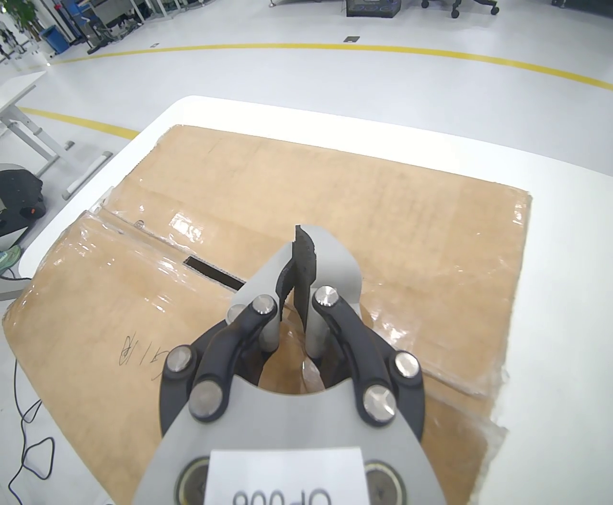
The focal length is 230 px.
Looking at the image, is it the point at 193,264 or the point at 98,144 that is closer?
the point at 193,264

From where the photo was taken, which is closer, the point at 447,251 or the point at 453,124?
the point at 447,251

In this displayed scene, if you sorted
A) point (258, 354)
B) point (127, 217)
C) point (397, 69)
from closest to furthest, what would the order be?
point (258, 354), point (127, 217), point (397, 69)

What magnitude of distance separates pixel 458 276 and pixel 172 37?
417.0cm

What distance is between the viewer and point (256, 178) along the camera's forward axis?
0.580 feet

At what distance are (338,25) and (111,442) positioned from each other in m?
2.918

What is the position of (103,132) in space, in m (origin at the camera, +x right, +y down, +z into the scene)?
(-1.718, -0.971, 1.930)

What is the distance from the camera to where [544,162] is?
1.003 ft

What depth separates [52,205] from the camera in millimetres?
1571

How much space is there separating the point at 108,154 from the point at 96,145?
0.303m

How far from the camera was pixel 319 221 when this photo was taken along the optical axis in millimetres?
145

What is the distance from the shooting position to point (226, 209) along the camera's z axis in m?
0.168

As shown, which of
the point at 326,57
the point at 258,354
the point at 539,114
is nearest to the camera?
the point at 258,354

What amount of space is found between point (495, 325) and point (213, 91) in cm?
234.8

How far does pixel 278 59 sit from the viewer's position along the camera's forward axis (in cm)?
192.1

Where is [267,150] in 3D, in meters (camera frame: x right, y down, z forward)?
(-0.026, -0.076, 0.189)

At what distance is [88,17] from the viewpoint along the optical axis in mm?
2945

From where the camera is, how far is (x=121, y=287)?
0.151 meters

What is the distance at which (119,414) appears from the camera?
0.373 ft

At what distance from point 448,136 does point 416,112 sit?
117.0 cm

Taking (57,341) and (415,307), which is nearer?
(415,307)

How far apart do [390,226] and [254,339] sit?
97mm

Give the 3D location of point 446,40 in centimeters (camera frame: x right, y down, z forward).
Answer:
(113.0, -154.2, 160.4)
